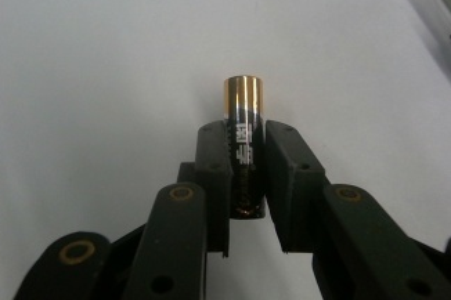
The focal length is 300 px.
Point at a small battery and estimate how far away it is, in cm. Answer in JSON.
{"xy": [242, 101], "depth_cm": 9.4}
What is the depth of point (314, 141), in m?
0.13
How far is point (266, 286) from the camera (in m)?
0.12
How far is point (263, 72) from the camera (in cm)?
14.0
